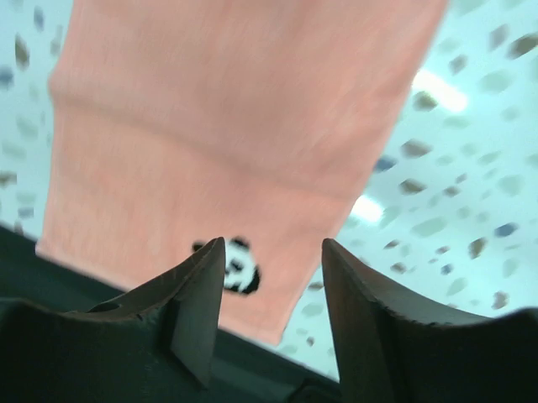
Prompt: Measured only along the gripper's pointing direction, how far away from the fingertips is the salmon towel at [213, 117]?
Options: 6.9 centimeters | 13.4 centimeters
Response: 13.4 centimeters

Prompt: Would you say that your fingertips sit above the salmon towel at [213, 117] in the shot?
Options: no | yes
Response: no

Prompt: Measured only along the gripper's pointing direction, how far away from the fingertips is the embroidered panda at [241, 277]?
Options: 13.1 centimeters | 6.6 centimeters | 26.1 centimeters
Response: 6.6 centimeters

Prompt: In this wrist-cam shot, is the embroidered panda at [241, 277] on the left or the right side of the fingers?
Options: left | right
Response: left

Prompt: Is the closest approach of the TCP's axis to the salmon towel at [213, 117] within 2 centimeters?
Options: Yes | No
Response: No

